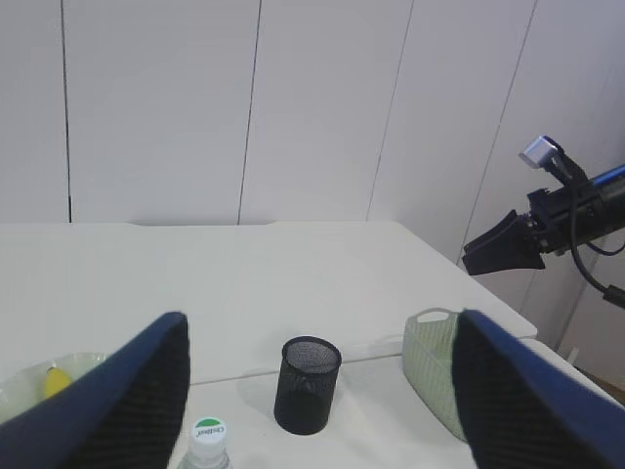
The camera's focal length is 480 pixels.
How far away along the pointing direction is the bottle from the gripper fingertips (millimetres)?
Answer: About 211 millimeters.
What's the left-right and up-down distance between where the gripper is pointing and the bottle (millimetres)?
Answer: 94 millimeters left and 262 millimeters down.
